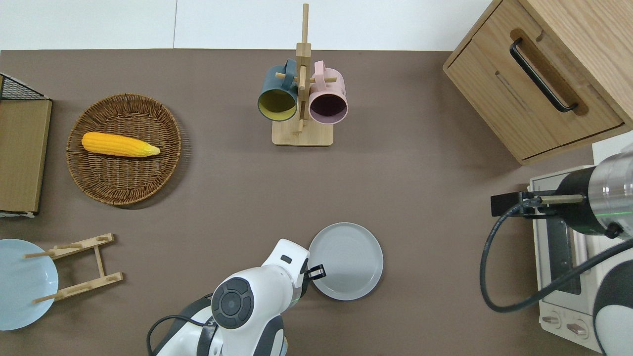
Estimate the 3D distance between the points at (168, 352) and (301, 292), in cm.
25.1
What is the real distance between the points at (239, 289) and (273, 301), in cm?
6.3
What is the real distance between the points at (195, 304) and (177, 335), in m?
0.055
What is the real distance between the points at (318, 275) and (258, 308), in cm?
25.9
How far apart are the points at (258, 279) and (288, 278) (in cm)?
9.1
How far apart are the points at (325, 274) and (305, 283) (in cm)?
6.3
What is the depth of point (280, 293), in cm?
55.3
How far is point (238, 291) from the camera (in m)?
0.495
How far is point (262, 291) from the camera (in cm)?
50.9
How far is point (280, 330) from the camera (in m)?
0.545
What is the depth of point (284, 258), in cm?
63.1
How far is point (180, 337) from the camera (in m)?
0.535
